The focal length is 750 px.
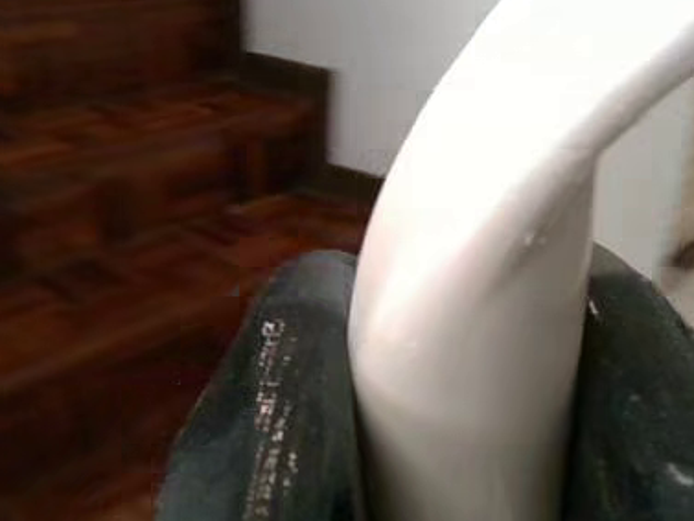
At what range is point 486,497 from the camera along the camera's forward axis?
6.5 centimetres

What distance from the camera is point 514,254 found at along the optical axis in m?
0.056

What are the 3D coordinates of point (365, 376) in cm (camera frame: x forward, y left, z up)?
(6.4, -0.2, -1.0)

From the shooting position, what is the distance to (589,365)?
0.208 ft

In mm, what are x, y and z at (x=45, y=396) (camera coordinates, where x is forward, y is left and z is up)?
(879, 355, -161)

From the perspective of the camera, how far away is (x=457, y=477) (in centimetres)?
6.4

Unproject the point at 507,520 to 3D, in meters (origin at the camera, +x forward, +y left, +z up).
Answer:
(0.067, -0.015, -0.024)

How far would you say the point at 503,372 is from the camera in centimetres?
6.0

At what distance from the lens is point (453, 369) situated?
60mm

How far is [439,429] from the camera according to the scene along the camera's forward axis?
6.2 cm

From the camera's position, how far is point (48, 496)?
893mm

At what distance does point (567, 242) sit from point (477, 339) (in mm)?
10

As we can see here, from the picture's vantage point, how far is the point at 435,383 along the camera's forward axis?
6.1 cm
